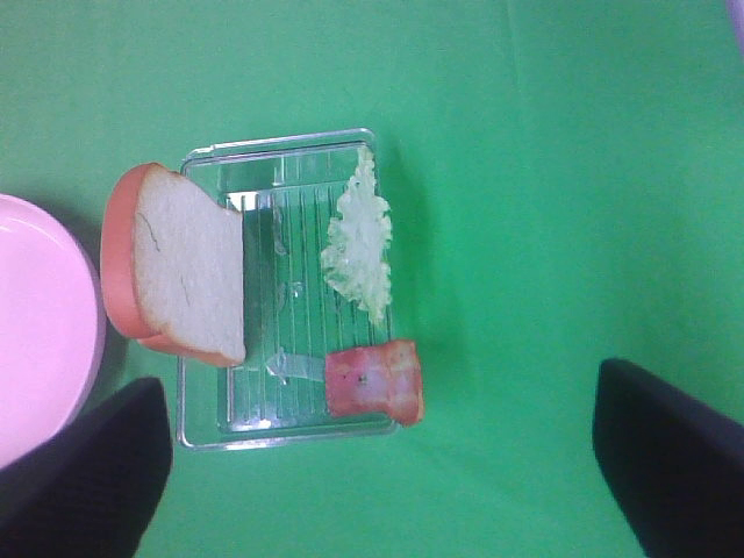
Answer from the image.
**Question:** If you had to move the pink plate at (x=52, y=322) by hand to line it up with the gripper, which sideways direction in the image would you move it?
**Answer:** right

**Question:** To end up at the pink plate at (x=52, y=322), should the lettuce at (x=355, y=267) be nudged left or right?
**Answer:** left

**Question:** If the gripper were moved 0.2 meters forward, would its fingertips pass beyond the lettuce at (x=355, y=267)?
**Answer:** no

